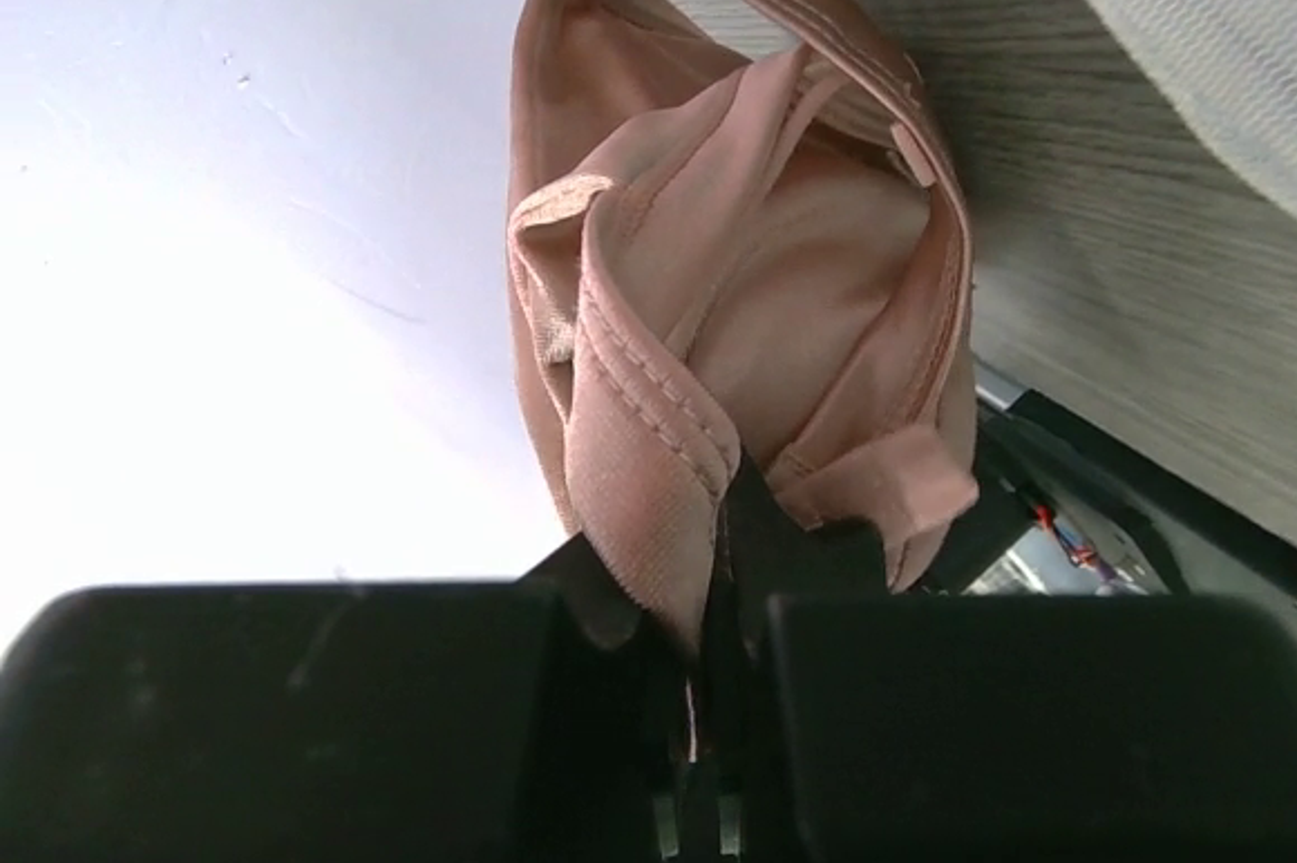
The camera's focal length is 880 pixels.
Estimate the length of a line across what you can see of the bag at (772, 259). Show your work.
Actual size: about 7.4 cm
Edge pixels: (511, 267), (969, 253)
Apparent size = sqrt((969 - 511)^2 + (267 - 253)^2) = 458 px
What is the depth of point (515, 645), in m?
0.04
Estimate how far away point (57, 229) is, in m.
0.52
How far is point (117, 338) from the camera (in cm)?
55.1
